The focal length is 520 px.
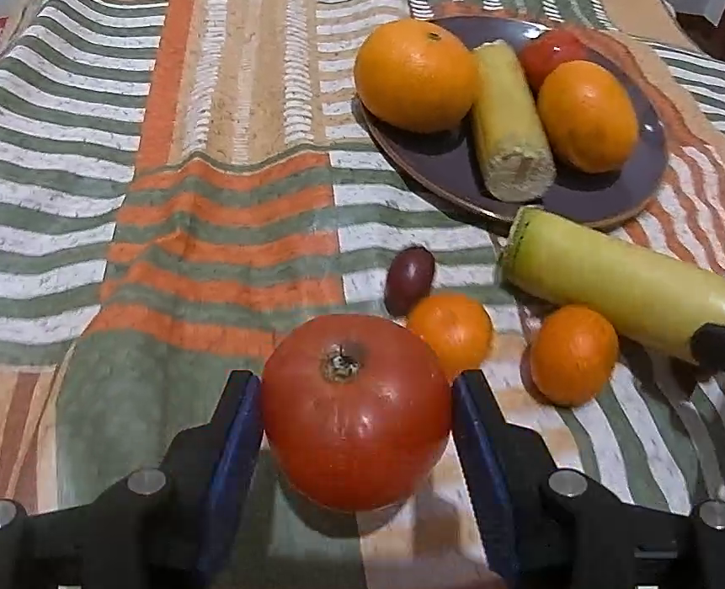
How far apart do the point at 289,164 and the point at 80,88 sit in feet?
0.495

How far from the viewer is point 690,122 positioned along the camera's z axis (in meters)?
0.308

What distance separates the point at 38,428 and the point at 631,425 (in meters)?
0.228

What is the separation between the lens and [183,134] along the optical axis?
271mm

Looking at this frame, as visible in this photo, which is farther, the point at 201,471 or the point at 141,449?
the point at 141,449

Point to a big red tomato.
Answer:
[357, 409]

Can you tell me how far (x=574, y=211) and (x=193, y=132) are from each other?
21.2 cm

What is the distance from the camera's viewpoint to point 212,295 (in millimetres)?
214

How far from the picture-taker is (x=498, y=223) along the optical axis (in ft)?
0.823

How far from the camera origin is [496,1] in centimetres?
38.0

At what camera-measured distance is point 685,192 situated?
26.0 cm

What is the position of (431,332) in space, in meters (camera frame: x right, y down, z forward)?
(0.025, 0.014, 0.185)

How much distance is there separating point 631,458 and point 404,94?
196 mm

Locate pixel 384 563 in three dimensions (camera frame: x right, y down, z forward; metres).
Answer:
(0.007, 0.088, 0.153)

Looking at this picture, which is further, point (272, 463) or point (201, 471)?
point (272, 463)

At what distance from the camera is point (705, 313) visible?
0.528 feet

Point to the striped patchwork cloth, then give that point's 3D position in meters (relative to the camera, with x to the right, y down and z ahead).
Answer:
(47, 181), at (-0.165, -0.056, 0.230)

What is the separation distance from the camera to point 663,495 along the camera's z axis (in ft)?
0.541

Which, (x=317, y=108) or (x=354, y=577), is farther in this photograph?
(x=317, y=108)
